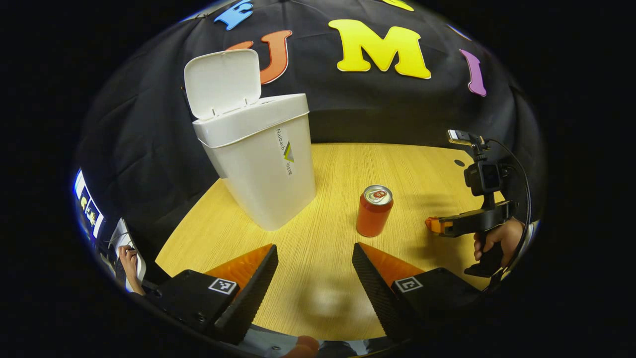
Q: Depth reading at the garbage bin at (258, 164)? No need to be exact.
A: around 25 cm
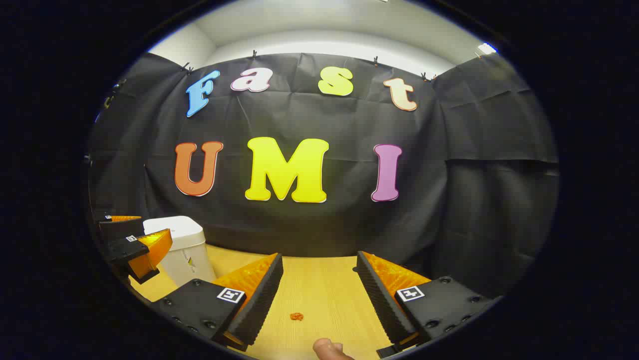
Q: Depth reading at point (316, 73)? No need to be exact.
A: around 74 cm
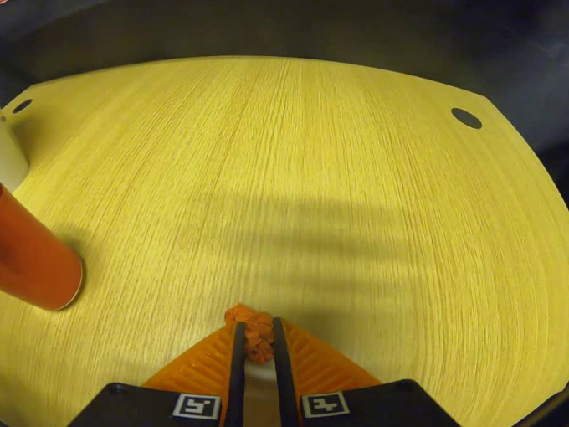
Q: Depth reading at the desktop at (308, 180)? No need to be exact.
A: around 22 cm
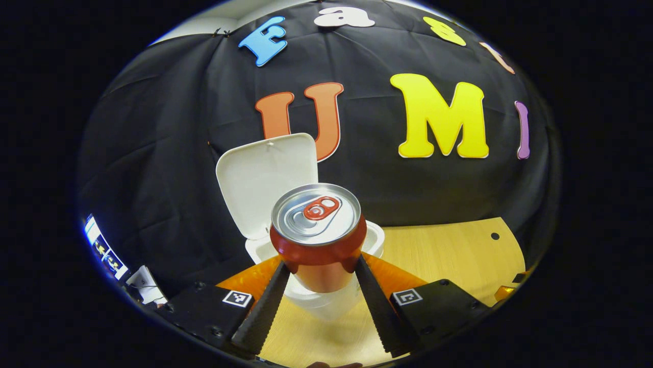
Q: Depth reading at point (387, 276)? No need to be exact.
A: around 9 cm
